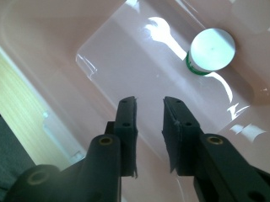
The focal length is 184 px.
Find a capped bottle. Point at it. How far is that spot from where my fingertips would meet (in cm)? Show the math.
Where the fingertips would meet: at (148, 111), depth ≈ 11.2 cm
Capped bottle: at (211, 51), depth ≈ 17.2 cm
Ahead = object depth - fingertip depth = 17.2 - 11.2 = 6.0 cm
Right of the fingertips ≈ 6.4 cm
Down from the fingertips ≈ -5.3 cm
Straight-line distance = √(ahead² + right² + down²) = √(6.0² + 6.4² + (-5.3)²) = 10.2 cm
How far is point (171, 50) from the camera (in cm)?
23.2
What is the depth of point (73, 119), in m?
0.14
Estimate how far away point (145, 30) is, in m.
0.24
